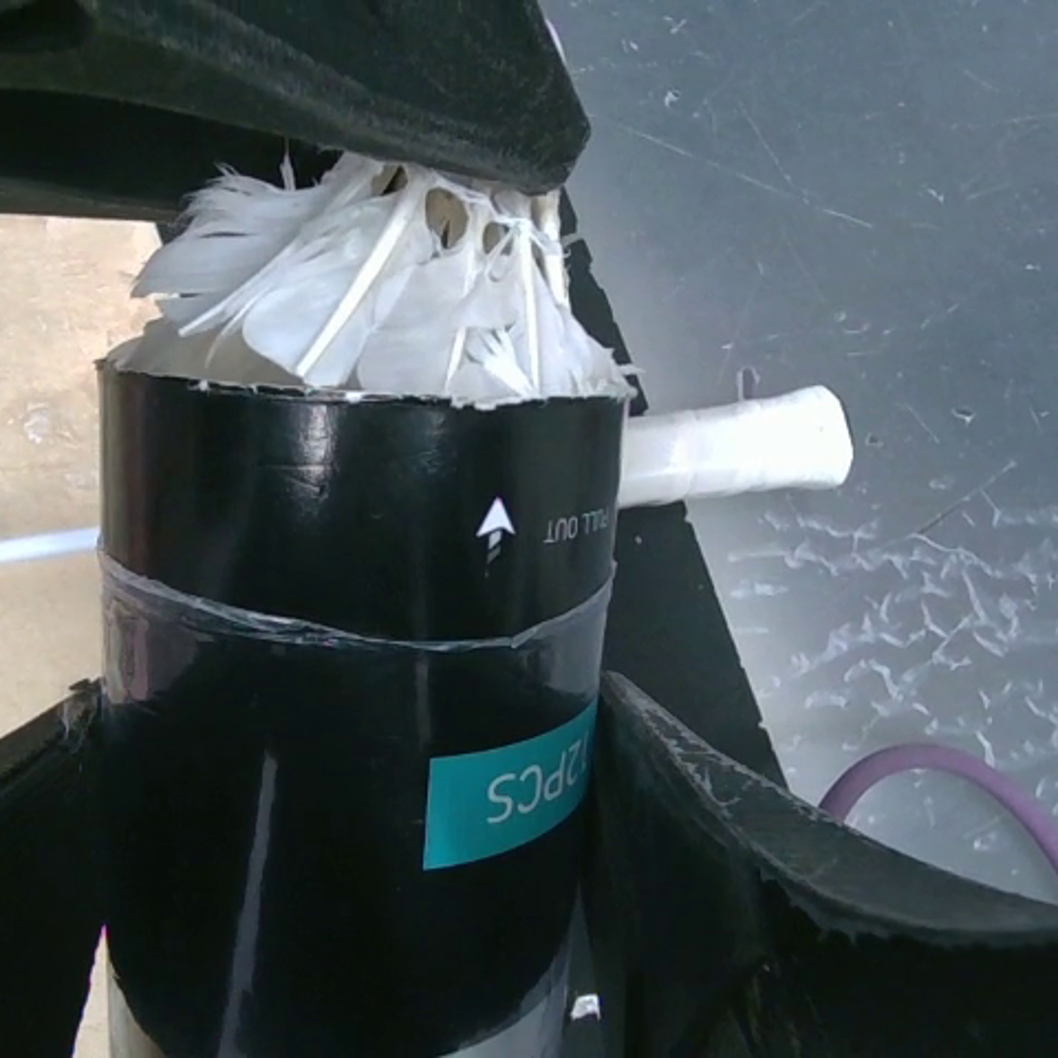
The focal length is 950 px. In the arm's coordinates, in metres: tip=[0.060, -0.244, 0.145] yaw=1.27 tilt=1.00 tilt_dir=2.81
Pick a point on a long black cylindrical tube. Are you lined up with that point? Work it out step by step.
Long black cylindrical tube: at (358, 662)
Spot straight below the gripper: (374, 698)
Error right in the picture ≈ -0.002 m
Error up in the picture ≈ 0.004 m
Picture right, in the arm's axes = (cos(yaw), sin(yaw)) = (cos(1.27), sin(1.27)) = (0.296, 0.955)
Picture up, in the arm's axes = (-sin(yaw), cos(yaw)) = (-0.955, 0.296)
Move = error right × picture right + error up × picture up = -0.002 × (0.296, 0.955) + 0.004 × (-0.955, 0.296) = (-0.004, -0.001) m
Target = tip + move = (0.060, -0.244) + (-0.004, -0.001) = (0.056, -0.245) m
Length of the move = √((-0.004)² + (-0.001)²) = 0.004 m
Lined up (within 0.02 m)? 0.004 < 0.02, so yes
